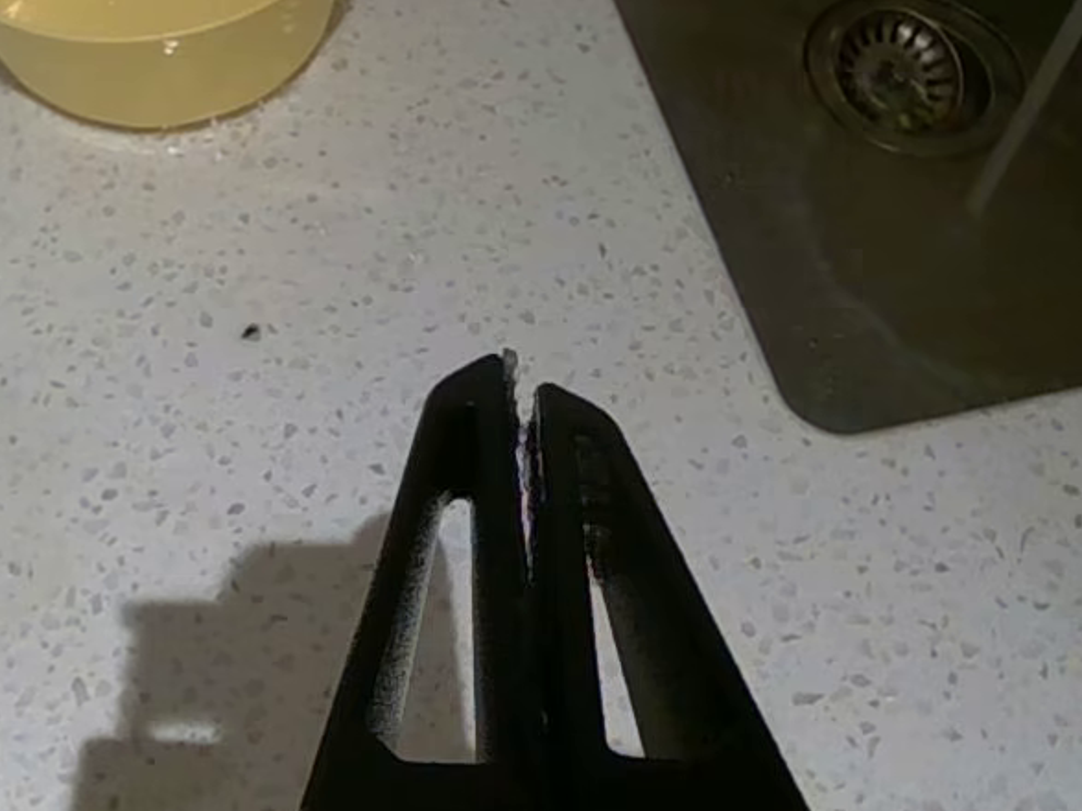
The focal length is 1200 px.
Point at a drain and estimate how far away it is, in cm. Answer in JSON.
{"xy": [911, 65], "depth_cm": 61.8}
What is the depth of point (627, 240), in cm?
31.6
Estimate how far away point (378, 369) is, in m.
0.30
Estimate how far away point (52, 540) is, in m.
0.28
